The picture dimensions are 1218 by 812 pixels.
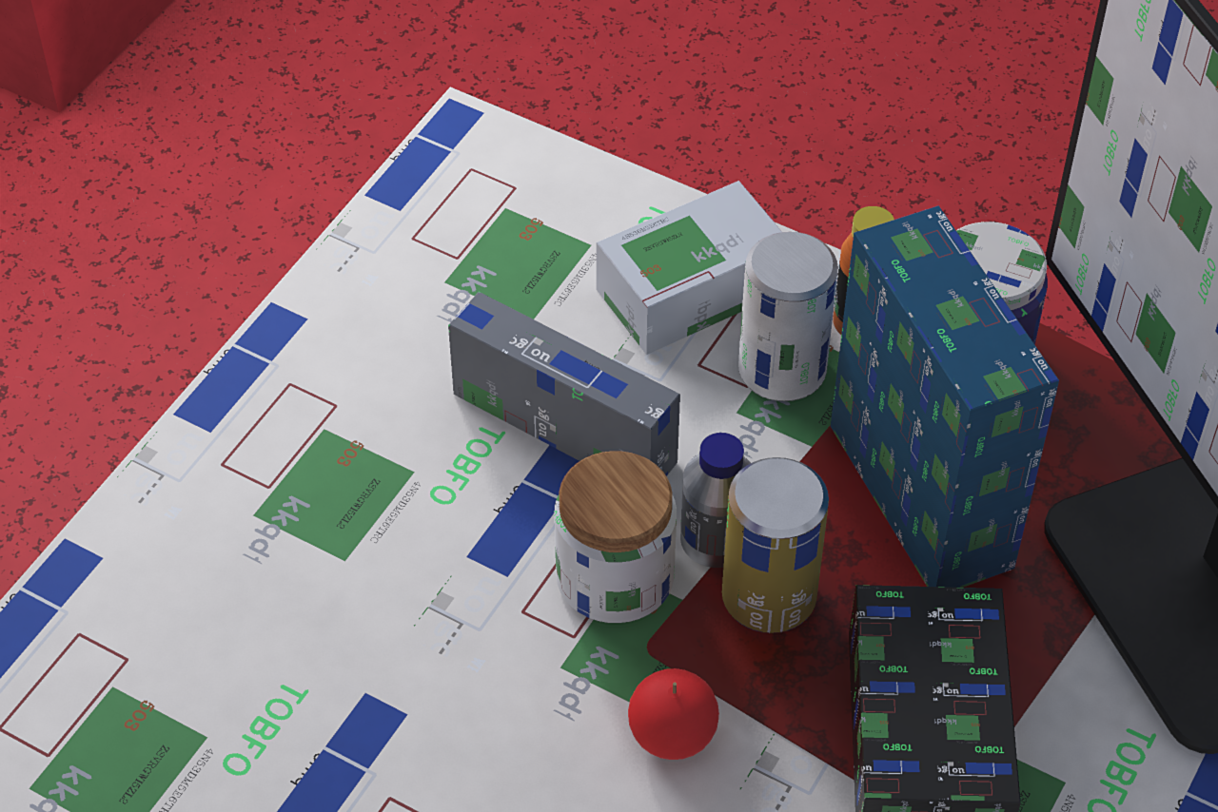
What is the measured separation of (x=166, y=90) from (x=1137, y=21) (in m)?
1.787

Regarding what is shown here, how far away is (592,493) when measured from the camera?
1.625m

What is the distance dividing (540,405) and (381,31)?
150.1 centimetres

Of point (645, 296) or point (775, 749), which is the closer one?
point (775, 749)

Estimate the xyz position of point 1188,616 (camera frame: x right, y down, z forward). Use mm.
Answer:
(400, 145, 1670)

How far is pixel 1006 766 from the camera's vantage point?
153.8cm

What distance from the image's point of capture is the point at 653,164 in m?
2.996

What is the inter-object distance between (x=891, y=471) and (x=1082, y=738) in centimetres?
22.5

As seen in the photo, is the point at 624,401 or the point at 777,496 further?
the point at 624,401

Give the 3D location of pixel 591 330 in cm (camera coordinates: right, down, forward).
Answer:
(-1.3, -5.8, 184.3)

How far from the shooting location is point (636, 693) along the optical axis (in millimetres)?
1595

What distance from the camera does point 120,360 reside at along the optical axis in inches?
110.28

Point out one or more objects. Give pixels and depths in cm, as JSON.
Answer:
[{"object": "jar", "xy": [615, 536], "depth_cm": 160.3}, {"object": "box", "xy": [932, 701], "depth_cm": 156.7}]

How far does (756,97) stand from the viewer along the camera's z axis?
120.85 inches

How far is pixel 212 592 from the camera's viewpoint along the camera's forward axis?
1694 millimetres

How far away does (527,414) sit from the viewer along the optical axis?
5.781ft

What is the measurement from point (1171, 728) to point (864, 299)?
353mm

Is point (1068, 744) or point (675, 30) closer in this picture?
point (1068, 744)
